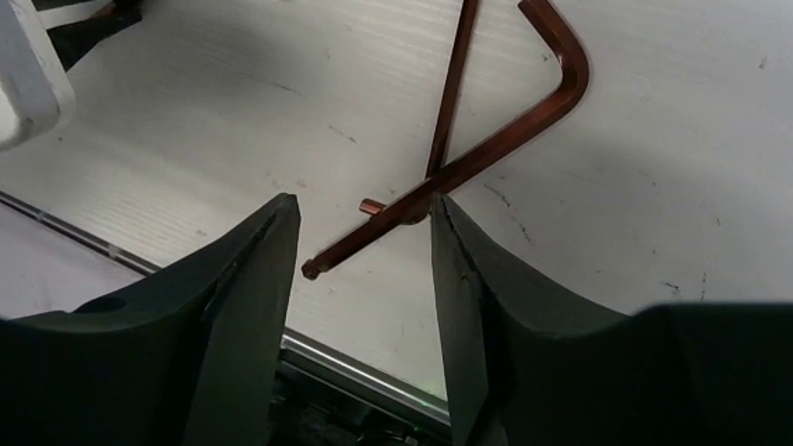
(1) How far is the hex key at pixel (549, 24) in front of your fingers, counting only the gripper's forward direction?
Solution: 0.084 m
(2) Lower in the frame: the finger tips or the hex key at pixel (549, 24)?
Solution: the finger tips
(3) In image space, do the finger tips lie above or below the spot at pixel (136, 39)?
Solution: below
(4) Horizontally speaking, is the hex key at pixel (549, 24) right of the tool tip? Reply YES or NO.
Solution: YES
